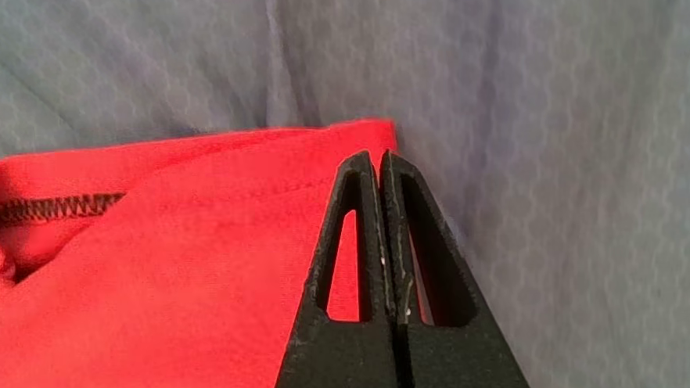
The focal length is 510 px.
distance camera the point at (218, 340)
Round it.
The point at (218, 340) sits about 6 inches away.
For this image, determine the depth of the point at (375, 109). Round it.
Looks like 6 inches.
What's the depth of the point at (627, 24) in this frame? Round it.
5 inches, roughly.
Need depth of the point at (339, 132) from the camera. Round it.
The point at (339, 132) sits about 5 inches away.
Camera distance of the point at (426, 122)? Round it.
I'd say 6 inches.
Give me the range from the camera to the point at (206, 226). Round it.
6 inches, roughly.
